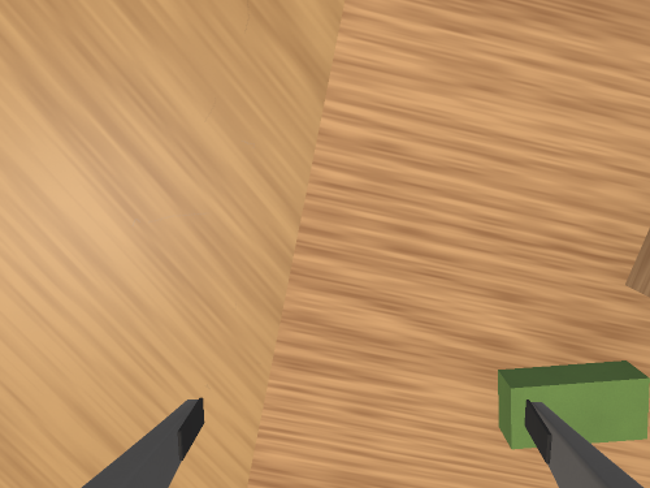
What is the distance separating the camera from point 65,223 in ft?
0.776

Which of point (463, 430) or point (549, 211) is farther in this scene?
point (463, 430)

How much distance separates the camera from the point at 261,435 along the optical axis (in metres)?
0.252

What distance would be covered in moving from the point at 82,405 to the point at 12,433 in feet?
0.123

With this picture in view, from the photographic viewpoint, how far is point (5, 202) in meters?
0.236

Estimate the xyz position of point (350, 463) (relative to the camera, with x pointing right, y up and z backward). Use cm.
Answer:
(1.3, -10.9, -25.4)

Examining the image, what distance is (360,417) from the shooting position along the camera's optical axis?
24.9 cm

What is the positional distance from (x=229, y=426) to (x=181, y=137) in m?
0.139

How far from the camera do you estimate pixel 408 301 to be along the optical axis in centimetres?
23.7

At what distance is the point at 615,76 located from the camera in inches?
8.47

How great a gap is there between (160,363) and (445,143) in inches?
6.60

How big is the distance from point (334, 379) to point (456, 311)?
6.7 cm

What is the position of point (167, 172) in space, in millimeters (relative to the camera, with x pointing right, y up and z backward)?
(-70, 32, -231)

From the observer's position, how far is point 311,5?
215 mm

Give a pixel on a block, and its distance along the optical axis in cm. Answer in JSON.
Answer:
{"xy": [577, 400], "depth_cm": 22.4}

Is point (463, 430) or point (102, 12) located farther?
point (463, 430)

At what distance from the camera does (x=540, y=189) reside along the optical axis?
0.740ft
